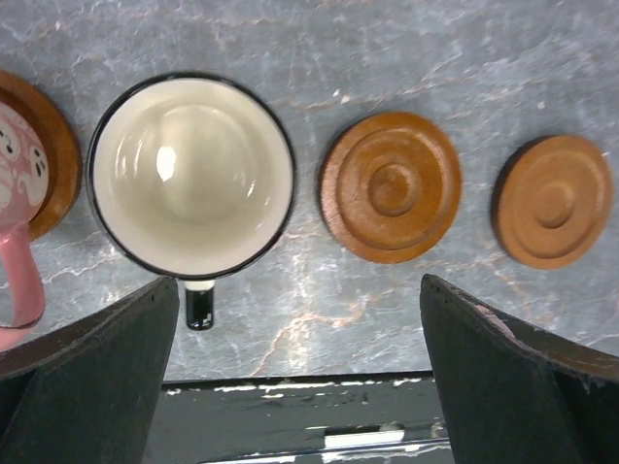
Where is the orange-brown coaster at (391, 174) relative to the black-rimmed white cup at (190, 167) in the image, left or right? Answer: right
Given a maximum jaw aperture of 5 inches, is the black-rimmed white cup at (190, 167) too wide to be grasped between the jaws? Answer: no
